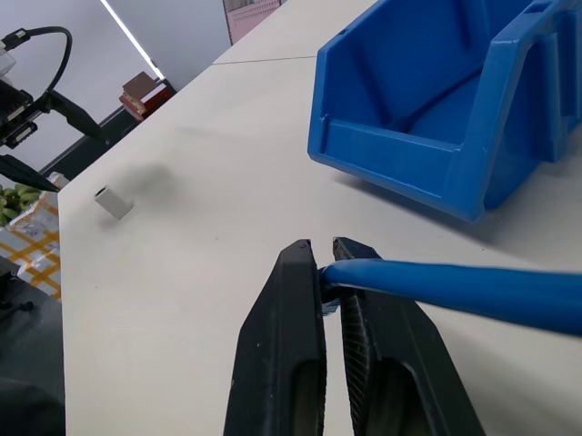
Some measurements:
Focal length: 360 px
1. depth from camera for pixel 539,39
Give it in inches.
Pixel 539,39 appears at a camera distance of 5 inches.
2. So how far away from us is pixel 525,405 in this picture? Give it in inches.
The distance from the camera to pixel 525,405 is 4 inches.
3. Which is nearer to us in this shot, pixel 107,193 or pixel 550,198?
In the depth comparison of pixel 107,193 and pixel 550,198, the closer one is pixel 550,198.
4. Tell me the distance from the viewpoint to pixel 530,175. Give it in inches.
From where the picture was taken, pixel 530,175 is about 7 inches away.
